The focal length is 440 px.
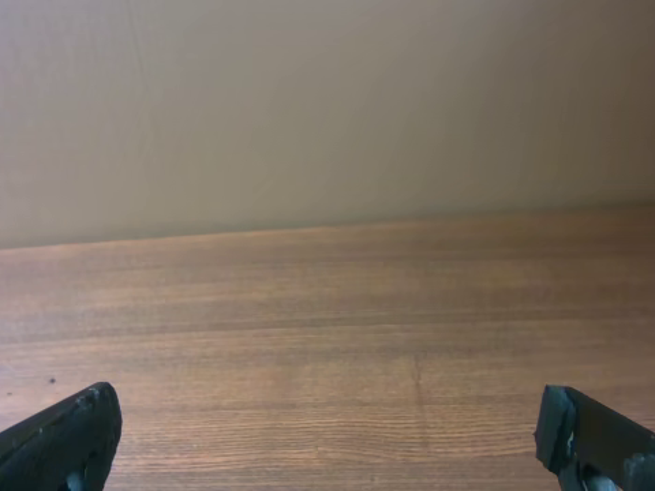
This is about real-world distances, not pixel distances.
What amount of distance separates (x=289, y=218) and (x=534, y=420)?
1.391 ft

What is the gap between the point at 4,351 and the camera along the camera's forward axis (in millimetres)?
427

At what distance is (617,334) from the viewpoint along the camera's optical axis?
1.237 ft

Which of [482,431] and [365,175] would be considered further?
[365,175]

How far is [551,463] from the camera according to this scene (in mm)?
90

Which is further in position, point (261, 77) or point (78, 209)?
point (78, 209)

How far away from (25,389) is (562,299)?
19.47 inches

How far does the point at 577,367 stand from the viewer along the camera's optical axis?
13.64 inches

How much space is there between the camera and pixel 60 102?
0.57 meters

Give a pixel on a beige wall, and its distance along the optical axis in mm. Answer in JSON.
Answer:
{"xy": [311, 111], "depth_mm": 576}

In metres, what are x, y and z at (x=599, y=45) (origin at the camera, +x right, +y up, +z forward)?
(0.340, 0.250, 0.540)

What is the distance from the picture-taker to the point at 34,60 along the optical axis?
546mm

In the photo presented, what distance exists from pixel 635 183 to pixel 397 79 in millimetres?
376

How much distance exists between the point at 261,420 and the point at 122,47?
47.3cm

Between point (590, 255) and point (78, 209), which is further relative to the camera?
point (78, 209)

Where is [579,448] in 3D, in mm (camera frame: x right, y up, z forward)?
(46, -37, 80)

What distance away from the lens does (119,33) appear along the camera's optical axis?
1.746 feet

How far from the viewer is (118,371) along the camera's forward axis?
15.23 inches
